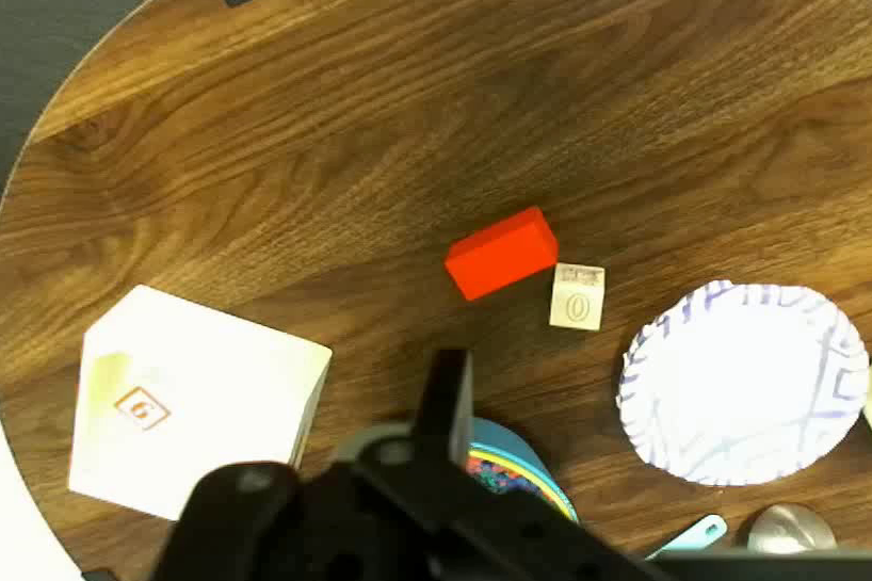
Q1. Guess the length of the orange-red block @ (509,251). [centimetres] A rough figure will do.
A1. Estimated 6 cm.

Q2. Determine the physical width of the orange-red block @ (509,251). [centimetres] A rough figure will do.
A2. I'd say 3 cm.

